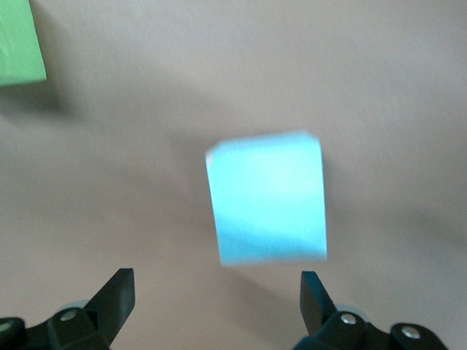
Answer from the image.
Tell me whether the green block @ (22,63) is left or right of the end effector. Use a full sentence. Measured against the claw, the green block @ (22,63) lies left.
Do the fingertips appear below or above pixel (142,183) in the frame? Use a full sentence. The fingertips appear below pixel (142,183) in the frame.
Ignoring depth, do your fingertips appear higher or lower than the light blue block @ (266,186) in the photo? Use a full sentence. In the photo, the fingertips appear lower than the light blue block @ (266,186).
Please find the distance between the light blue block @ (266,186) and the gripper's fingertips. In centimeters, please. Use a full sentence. The straight-line distance between the gripper tips and the light blue block @ (266,186) is 6.7cm.
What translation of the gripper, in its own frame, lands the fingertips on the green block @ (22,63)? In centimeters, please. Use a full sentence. The fingertips will meet the green block @ (22,63) after a gripper-frame move of 13.6cm to the left, 13.8cm up and 4.0cm forward.
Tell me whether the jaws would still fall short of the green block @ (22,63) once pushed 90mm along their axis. No.
